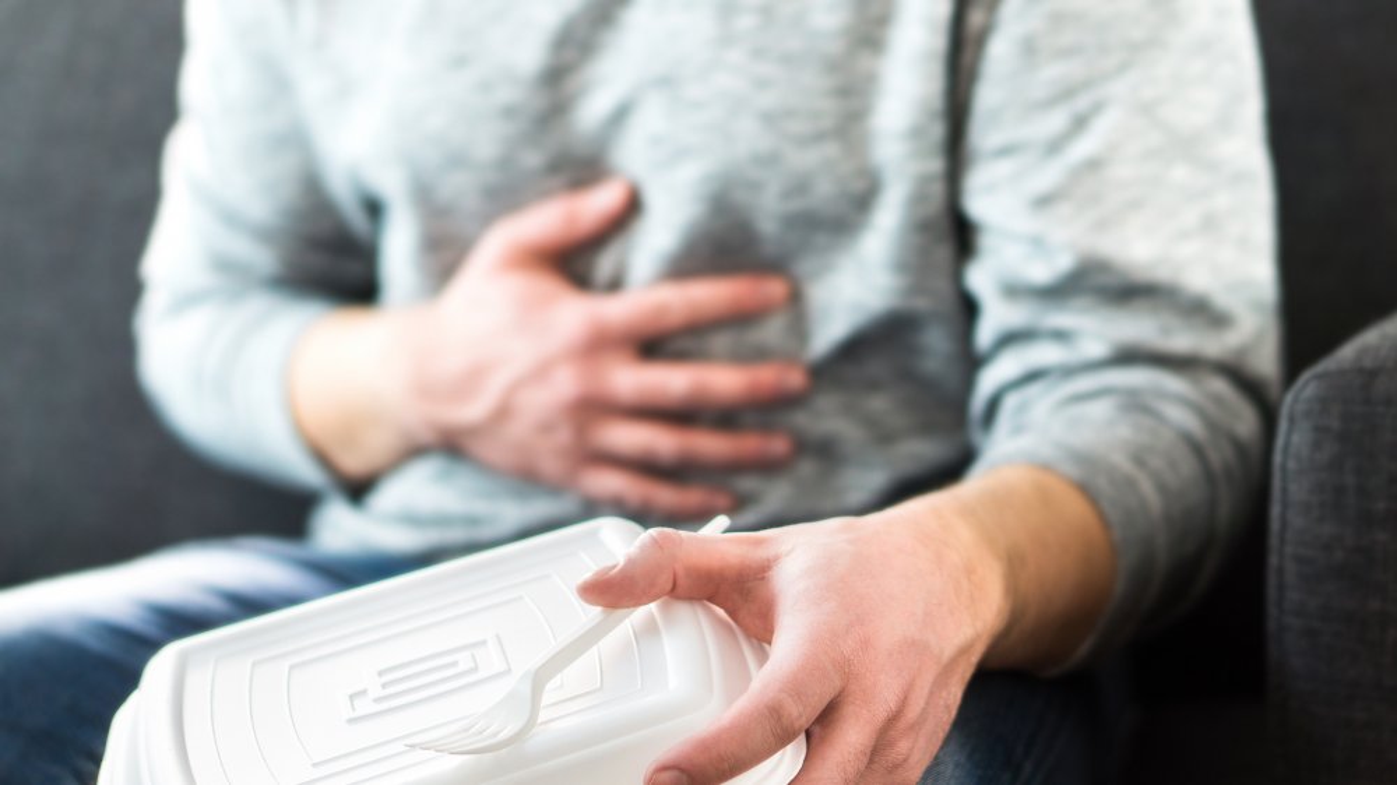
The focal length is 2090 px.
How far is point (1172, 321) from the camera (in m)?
0.932
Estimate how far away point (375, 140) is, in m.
1.041
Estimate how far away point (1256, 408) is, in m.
0.947
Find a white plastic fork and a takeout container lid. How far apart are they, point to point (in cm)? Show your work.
White plastic fork: pixel (532, 686), depth ~ 68.1 cm
Takeout container lid: pixel (440, 680), depth ~ 70.6 cm
Difference in the image plane ~ 3.3 cm
Depth difference = 70.6 - 68.1 = 2.5 cm
Total distance = sqrt(difference in the image plane**2 + depth difference**2) = sqrt(3.3**2 + 2.5**2) = 4.1 cm
